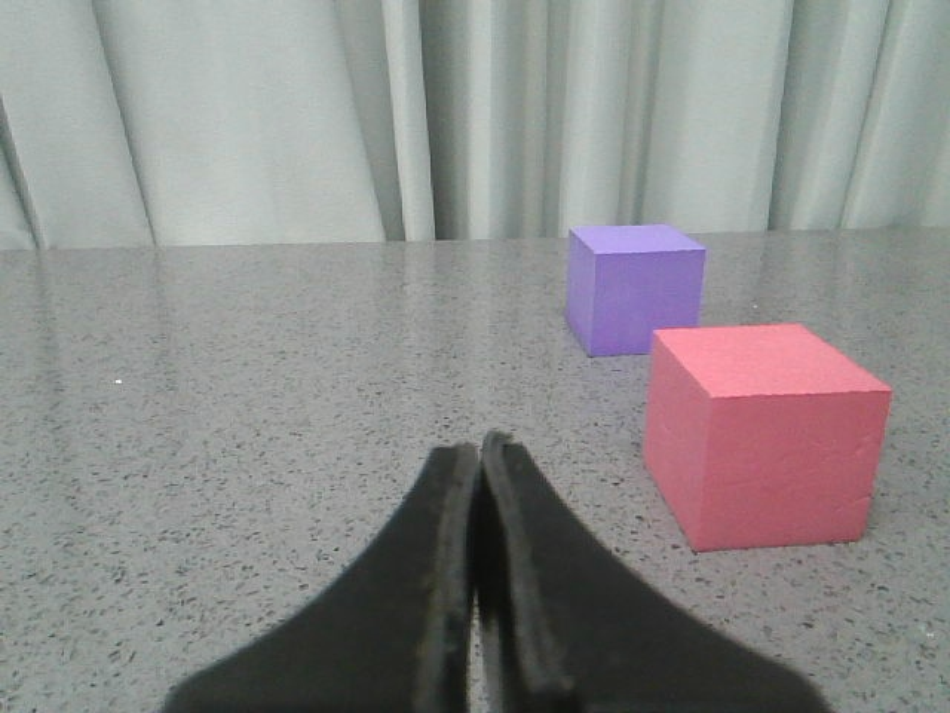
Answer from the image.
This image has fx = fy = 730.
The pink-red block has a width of 8.6 centimeters.
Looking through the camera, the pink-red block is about 23.7 centimeters away.
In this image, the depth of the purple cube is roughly 39.0 centimeters.
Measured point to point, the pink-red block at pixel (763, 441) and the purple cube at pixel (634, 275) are 16.6 centimeters apart.
